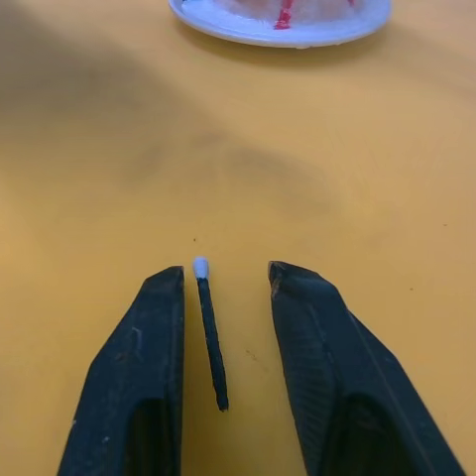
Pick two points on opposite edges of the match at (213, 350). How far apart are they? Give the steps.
Actual size ≈ 4.0 cm
Opposite edges: (199, 256), (222, 410)
Size in pixels = √((222 - 199)² + (410 - 256)²) = 156 px
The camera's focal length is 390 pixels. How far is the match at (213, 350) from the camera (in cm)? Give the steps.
Depth = focal length × actual size / size in pixels = 390 × 4.0 / 156 = 10.0 cm
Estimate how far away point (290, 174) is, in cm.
13.3
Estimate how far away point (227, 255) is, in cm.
10.9
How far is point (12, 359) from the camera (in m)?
0.091
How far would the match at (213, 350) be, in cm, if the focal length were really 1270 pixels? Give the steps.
Depth = focal length × actual size / size in pixels = 1270 × 4.0 / 156 = 32.6 cm
